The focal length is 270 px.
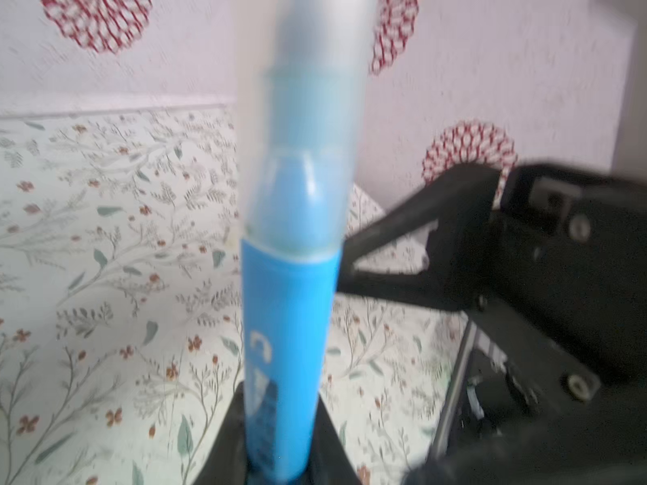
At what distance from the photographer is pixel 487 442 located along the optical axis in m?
0.07

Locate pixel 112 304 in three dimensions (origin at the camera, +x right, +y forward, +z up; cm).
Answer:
(-23.5, 27.0, -6.6)

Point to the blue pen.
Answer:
(288,357)

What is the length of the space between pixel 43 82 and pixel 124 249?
0.33 metres

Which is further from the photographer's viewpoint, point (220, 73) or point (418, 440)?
point (220, 73)

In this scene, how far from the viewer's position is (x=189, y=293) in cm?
32.4

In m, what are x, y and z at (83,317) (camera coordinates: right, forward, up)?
(-0.251, 0.249, -0.074)

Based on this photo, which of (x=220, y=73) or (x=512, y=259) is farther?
(x=220, y=73)

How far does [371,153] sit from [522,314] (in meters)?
0.67

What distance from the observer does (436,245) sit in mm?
139

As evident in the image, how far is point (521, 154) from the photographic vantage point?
1.923 feet

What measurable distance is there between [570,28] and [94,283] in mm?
773

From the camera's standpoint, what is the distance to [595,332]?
105mm

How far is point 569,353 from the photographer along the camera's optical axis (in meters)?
0.11

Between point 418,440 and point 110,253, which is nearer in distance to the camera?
point 110,253

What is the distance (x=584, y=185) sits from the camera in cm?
11.4

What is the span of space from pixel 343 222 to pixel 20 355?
0.34 m

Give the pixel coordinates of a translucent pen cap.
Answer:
(308, 146)

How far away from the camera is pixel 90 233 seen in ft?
0.99
